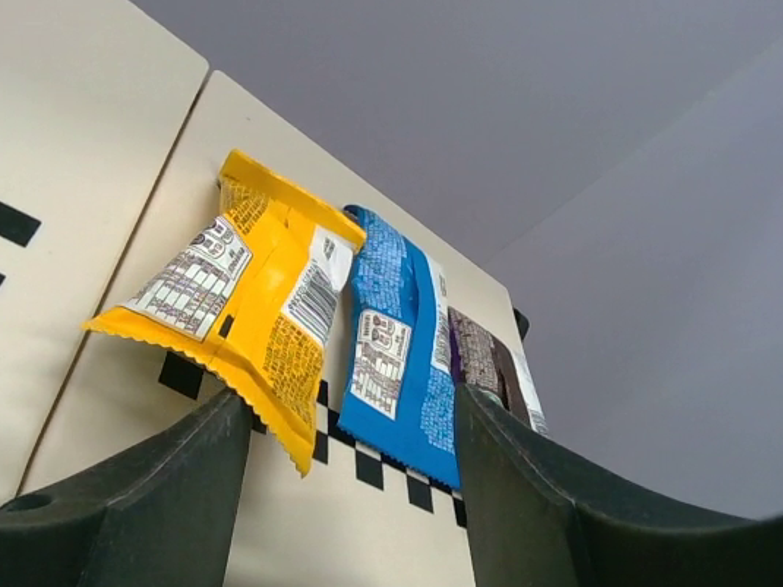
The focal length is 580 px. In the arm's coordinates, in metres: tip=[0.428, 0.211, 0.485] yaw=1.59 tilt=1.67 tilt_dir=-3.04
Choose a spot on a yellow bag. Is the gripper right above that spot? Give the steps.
Yellow bag: pixel (245, 300)
Where the gripper would land: (307, 430)
Gap right in the image ≈ -0.027 m
Gap up in the image ≈ 0.032 m
Image right, in the arm's axes = (cos(yaw), sin(yaw)) = (cos(1.59), sin(1.59)) = (-0.019, 1.000)
Image up, in the arm's axes = (-sin(yaw), cos(yaw)) = (-1.000, -0.019)
Move = gap right × image right + gap up × image up = -0.027 × (-0.019, 1.000) + 0.032 × (-1.000, -0.019) = (-0.031, -0.028) m
Goal = tip + move = (0.428, 0.211) + (-0.031, -0.028) = (0.397, 0.183) m
Distance to move = √((-0.031)² + (-0.028)²) = 0.042 m
Lined up (within 0.02 m)? 0.042 ≥ 0.02, so no
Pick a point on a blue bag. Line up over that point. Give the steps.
Blue bag: pixel (398, 407)
Where the gripper would land: (307, 430)
Gap right in the image ≈ 0.050 m
Gap up in the image ≈ 0.043 m
Image right, in the arm's axes = (cos(yaw), sin(yaw)) = (cos(1.59), sin(1.59)) = (-0.019, 1.000)
Image up, in the arm's axes = (-sin(yaw), cos(yaw)) = (-1.000, -0.019)
Move = gap right × image right + gap up × image up = 0.050 × (-0.019, 1.000) + 0.043 × (-1.000, -0.019) = (-0.044, 0.049) m
Goal = tip + move = (0.428, 0.211) + (-0.044, 0.049) = (0.384, 0.260) m
Distance to move = √((-0.044)² + 0.049²) = 0.066 m
Lined up already (within 0.02 m)? 0.066 ≥ 0.02, so no
